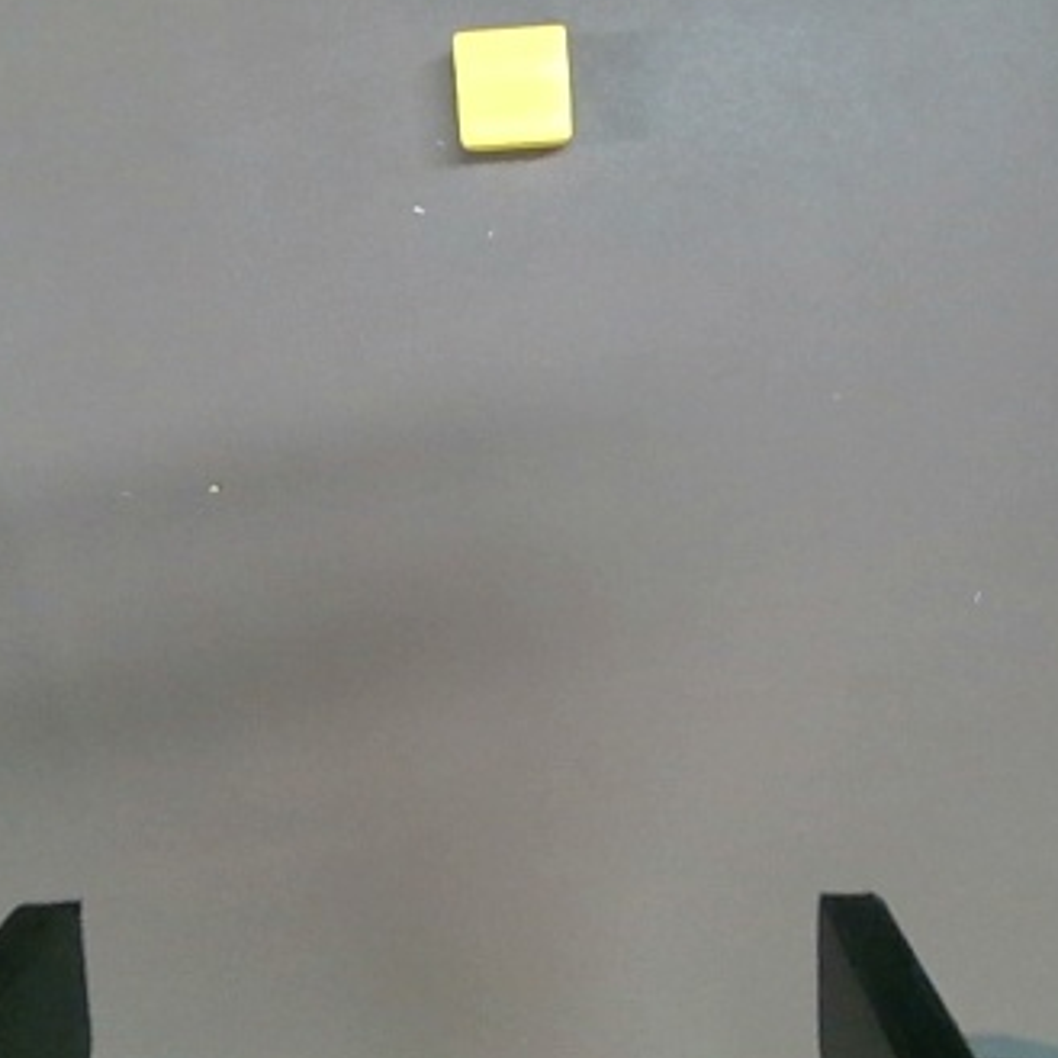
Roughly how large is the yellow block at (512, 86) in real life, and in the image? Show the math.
Physical size ≈ 5.1 cm
Opposite edges: (509, 31), (517, 149)
Size in pixels = √((517 - 509)² + (149 - 31)²) = 118 px
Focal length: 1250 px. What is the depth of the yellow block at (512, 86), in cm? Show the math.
Depth = focal length · physical size / size in pixels = 1250 · 5.1 / 118 = 54.0 cm
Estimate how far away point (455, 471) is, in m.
0.625
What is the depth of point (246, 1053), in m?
0.692
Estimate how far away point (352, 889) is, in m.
0.671
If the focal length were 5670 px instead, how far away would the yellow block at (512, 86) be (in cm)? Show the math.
Depth = focal length · physical size / size in pixels = 5670 · 5.1 / 118 = 245.1 cm
